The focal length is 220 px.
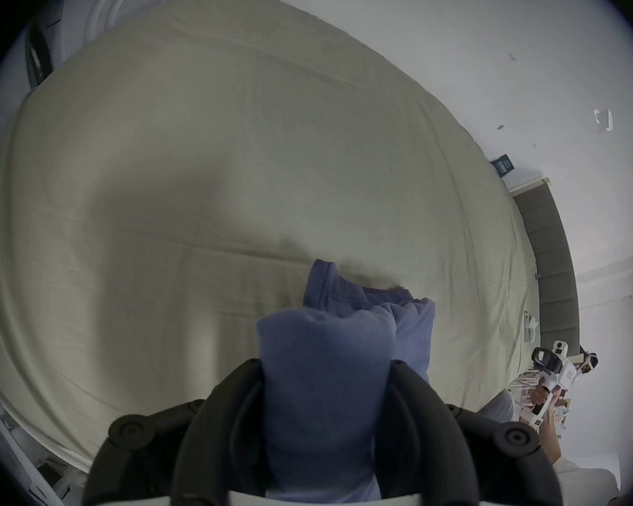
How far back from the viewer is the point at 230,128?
184 mm

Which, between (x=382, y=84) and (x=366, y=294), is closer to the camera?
(x=366, y=294)

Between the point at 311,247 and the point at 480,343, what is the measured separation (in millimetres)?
396

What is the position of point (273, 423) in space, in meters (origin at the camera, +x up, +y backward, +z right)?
(-0.073, -0.072, -0.020)

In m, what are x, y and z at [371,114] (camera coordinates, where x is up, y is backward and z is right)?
(0.239, -0.314, 0.090)

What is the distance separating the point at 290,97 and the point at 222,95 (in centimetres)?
9.0

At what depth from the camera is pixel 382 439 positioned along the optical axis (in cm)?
6.6

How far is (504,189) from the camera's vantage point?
35.48 inches

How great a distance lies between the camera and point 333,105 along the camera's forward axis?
270 millimetres

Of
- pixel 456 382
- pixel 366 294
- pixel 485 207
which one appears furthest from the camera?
pixel 485 207

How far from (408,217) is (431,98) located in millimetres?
724

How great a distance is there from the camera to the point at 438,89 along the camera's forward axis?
0.685m

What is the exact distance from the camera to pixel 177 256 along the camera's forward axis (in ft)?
0.455

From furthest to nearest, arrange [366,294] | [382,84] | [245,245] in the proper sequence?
[382,84]
[366,294]
[245,245]

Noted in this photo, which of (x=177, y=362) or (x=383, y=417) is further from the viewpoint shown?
(x=177, y=362)

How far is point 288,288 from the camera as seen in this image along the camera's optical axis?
0.175 meters

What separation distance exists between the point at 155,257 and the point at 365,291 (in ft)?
0.607

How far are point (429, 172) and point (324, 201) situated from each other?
0.271m

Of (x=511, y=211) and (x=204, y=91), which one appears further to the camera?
(x=511, y=211)

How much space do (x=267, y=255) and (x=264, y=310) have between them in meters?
0.045

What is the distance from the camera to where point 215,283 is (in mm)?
148

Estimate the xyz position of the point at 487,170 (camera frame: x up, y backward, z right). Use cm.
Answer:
(39.7, -73.7, 77.8)

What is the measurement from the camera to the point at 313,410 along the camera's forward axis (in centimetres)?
7.1
